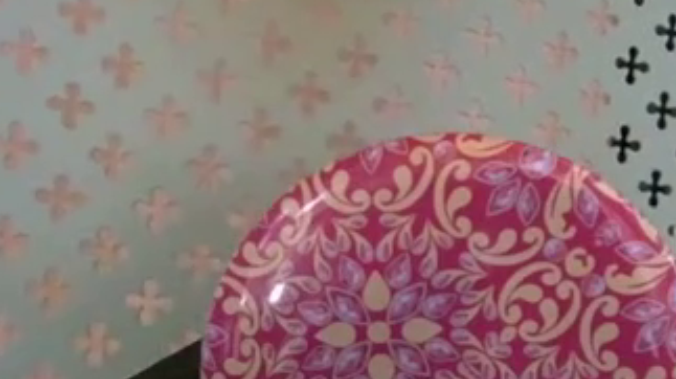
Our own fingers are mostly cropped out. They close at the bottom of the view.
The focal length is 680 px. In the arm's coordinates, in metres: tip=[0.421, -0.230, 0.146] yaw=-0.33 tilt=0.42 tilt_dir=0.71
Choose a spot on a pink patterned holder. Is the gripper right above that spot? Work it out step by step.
Pink patterned holder: pixel (457, 375)
Spot straight below the gripper: (451, 362)
Error right in the picture: about -0.010 m
Error up in the picture: about 0.004 m
Picture right, in the arm's axes = (cos(yaw), sin(yaw)) = (cos(-0.33), sin(-0.33)) = (0.946, -0.324)
Picture up, in the arm's axes = (-sin(yaw), cos(yaw)) = (0.324, 0.946)
Move = error right * picture right + error up * picture up = -0.010 * (0.946, -0.324) + 0.004 * (0.324, 0.946) = (-0.008, 0.007) m
Goal = tip + move = (0.421, -0.230) + (-0.008, 0.007) = (0.413, -0.223) m
Length of the move = sqrt((-0.008)^2 + 0.007^2) = 0.011 m
Lined up (within 0.02 m)? 0.011 < 0.02, so yes
